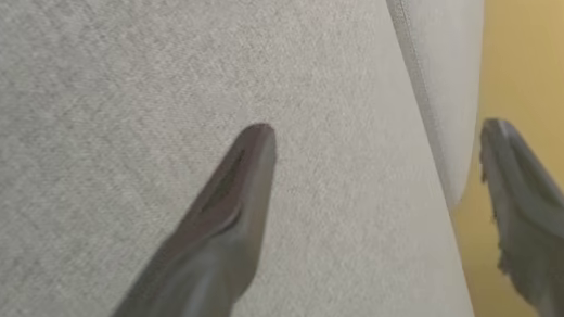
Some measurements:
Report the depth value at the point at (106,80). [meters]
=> approx. 0.157 m
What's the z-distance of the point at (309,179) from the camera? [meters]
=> approx. 0.255 m
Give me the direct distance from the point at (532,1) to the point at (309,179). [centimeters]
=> approx. 143.6 cm
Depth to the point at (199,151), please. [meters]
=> approx. 0.189 m
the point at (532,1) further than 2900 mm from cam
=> nope
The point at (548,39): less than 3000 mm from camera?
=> yep
